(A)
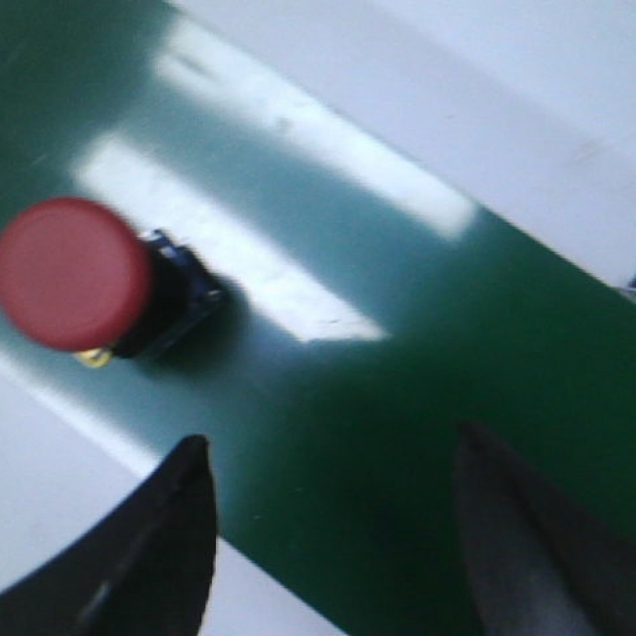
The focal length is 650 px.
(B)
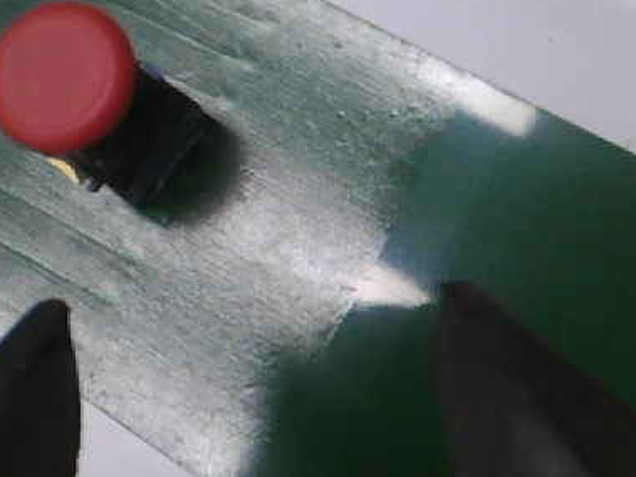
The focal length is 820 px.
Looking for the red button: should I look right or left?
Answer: left
